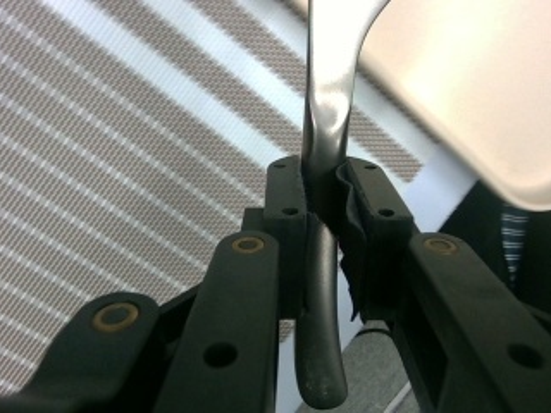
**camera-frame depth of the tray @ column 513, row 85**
169 mm.

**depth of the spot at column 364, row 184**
90 mm.

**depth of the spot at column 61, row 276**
160 mm.

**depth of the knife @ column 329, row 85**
91 mm.

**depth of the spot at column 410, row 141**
170 mm.

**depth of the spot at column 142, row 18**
146 mm.

